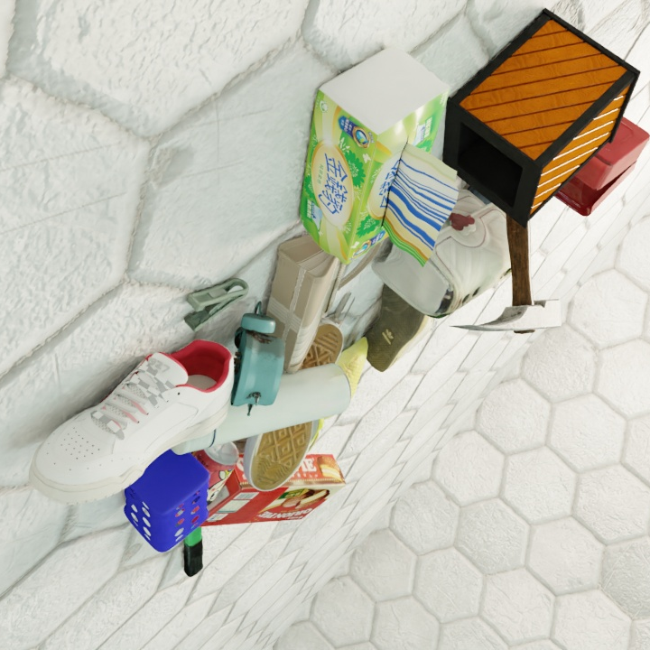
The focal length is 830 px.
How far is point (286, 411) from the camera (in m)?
0.950
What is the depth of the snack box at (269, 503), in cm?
124.2
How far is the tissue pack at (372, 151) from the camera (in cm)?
80.1
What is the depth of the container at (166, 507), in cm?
101.8
